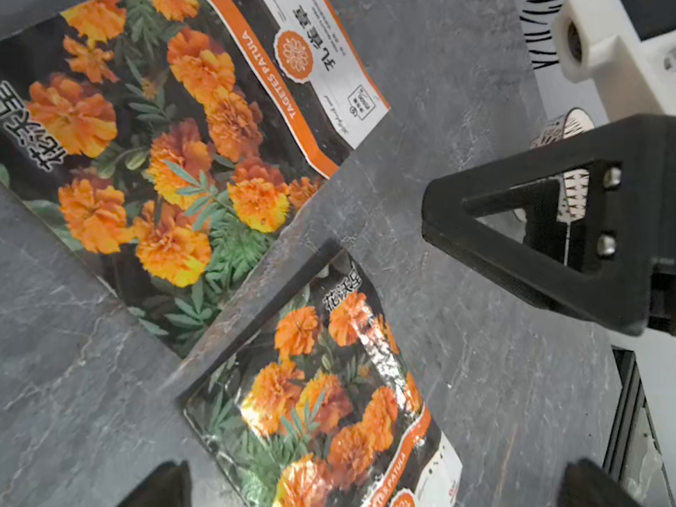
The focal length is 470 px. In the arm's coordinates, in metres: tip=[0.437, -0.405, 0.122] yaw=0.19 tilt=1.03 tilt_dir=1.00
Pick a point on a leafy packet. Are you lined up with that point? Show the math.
Leafy packet: at (310, 420)
Going straight down, the gripper lands at: (142, 406)
Gap right in the picture ≈ 0.077 m
Gap up in the picture ≈ -0.016 m
Picture right, in the arm's axes = (cos(yaw), sin(yaw)) = (cos(0.19), sin(0.19)) = (0.982, 0.189)
Picture up, in the arm's axes = (-sin(yaw), cos(yaw)) = (-0.189, 0.982)
Move = gap right × picture right + gap up × picture up = 0.077 × (0.982, 0.189) + (-0.016) × (-0.189, 0.982) = (0.079, -0.001) m
New position = tip + move = (0.437, -0.405) + (0.079, -0.001) = (0.516, -0.406) m
Length of the move = √(0.079² + (-0.001)²) = 0.079 m
Lined up (within 0.02 m)? 0.079 ≥ 0.02, so no
